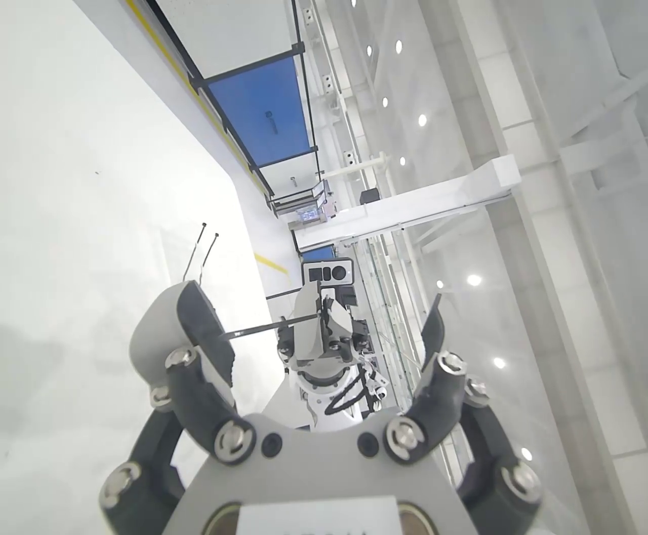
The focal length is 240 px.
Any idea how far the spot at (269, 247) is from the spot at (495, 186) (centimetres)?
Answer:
277.8 cm
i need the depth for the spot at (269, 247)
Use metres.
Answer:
3.081 m
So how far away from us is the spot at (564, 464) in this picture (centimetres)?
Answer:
261.6 cm
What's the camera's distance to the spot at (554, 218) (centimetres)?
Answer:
239.6 cm
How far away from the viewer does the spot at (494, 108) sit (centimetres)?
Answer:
255.2 cm
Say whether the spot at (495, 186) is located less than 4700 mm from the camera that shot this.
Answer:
yep
